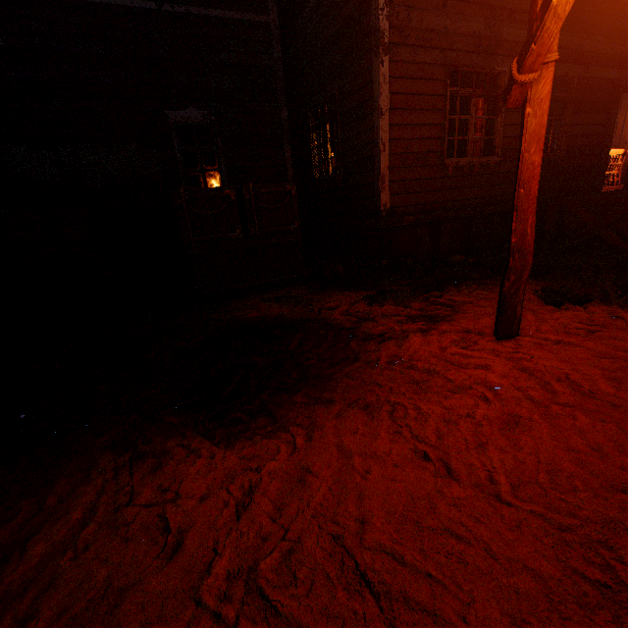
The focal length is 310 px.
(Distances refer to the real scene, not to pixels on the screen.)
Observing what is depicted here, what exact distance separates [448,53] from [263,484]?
672 centimetres

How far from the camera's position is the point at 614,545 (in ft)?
4.26

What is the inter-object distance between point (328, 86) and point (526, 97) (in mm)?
4897

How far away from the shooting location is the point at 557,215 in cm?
669

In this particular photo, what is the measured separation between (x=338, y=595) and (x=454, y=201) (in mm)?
6392

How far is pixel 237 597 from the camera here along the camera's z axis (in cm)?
124

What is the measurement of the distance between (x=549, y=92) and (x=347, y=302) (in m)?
2.97

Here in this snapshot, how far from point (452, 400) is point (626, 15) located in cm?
966

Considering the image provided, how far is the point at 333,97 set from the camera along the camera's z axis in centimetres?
617

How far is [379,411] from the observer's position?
221 cm

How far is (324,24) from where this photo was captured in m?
5.85

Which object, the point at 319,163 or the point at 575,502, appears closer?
the point at 575,502

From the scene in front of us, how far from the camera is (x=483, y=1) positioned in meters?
5.12

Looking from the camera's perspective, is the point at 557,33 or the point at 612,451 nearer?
the point at 612,451

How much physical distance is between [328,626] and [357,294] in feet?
13.5

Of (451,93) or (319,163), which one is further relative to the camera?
(319,163)

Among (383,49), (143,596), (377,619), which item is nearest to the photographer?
(377,619)

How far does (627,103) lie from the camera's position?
12344mm

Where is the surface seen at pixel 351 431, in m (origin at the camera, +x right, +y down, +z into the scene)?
(0.25, 0.76, 2.05)

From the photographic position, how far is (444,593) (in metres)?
1.18

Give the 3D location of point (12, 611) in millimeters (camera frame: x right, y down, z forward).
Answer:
(-1201, 1186, 1250)

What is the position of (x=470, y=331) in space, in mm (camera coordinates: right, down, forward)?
(1665, 183, 3340)

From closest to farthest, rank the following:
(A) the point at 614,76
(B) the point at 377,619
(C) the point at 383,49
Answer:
(B) the point at 377,619, (C) the point at 383,49, (A) the point at 614,76
